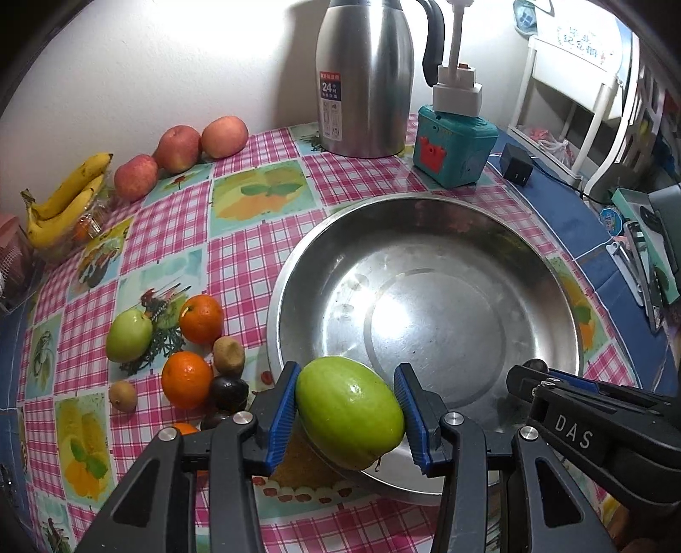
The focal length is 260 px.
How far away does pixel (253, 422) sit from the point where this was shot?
7.3 centimetres.
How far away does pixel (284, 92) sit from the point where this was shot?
32.6 centimetres.
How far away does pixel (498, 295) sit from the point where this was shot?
20.0 centimetres.
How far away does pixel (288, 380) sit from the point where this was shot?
10.2 centimetres.
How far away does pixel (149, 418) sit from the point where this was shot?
14.7 centimetres.
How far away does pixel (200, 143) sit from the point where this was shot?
30.9 centimetres.
